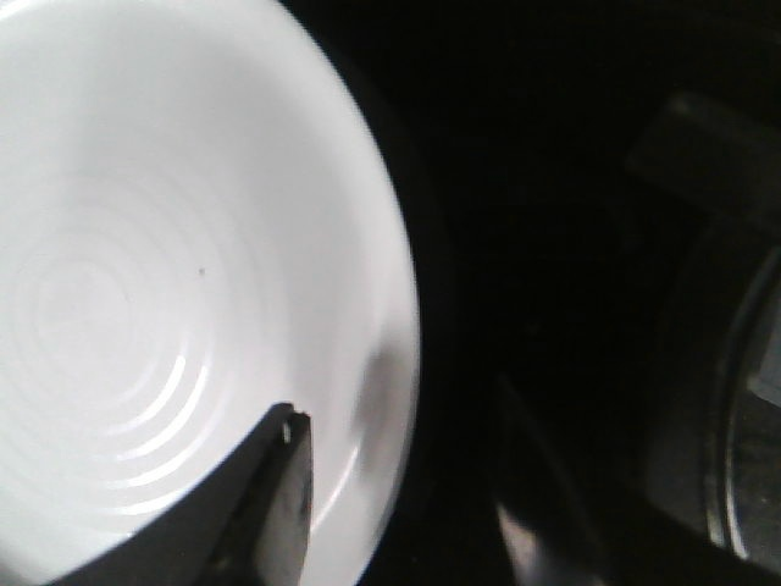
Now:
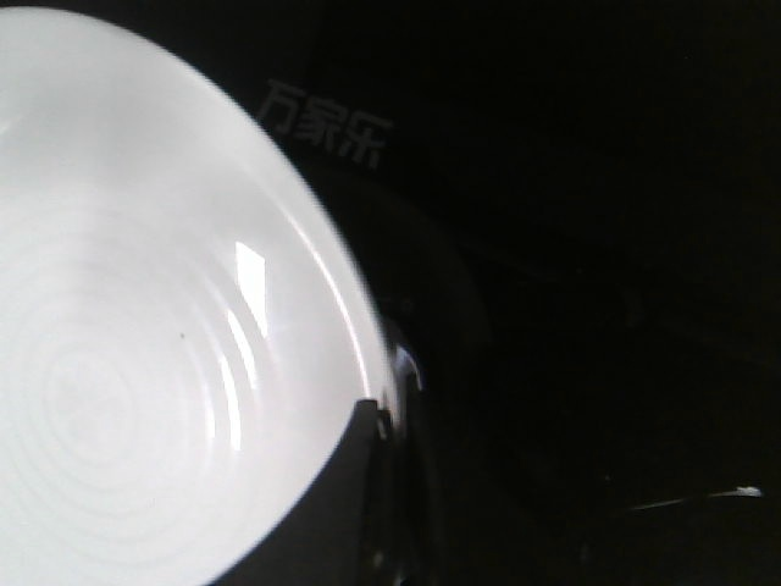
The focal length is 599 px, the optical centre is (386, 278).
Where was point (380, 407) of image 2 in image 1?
on the gripper
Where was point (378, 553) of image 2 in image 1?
on the gripper
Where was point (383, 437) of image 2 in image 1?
on the gripper
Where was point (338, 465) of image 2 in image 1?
on the gripper
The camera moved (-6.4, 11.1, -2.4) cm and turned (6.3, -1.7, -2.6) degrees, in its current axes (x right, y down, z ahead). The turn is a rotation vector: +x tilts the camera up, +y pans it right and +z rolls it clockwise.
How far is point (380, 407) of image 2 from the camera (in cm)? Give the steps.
Match in image 1: it moves with the camera, so can't triangulate
Depth by eye: about 10.8 cm
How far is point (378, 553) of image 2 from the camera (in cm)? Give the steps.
Match in image 1: it moves with the camera, so can't triangulate
Depth by eye: about 6.8 cm
